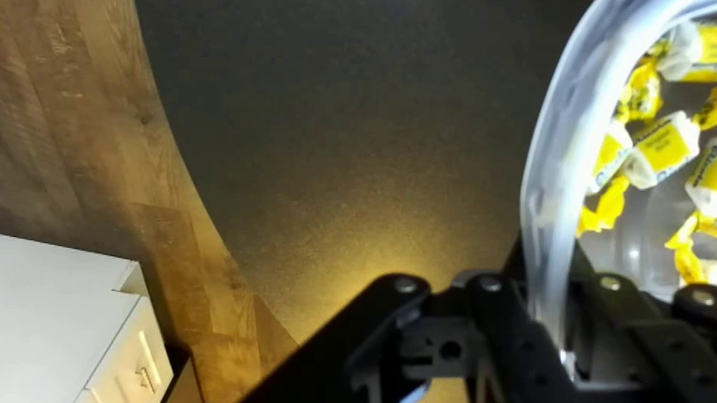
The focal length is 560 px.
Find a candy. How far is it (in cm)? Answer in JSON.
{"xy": [668, 140], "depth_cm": 18.7}
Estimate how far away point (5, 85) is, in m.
1.26
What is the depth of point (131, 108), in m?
1.27
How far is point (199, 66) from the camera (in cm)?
29.1
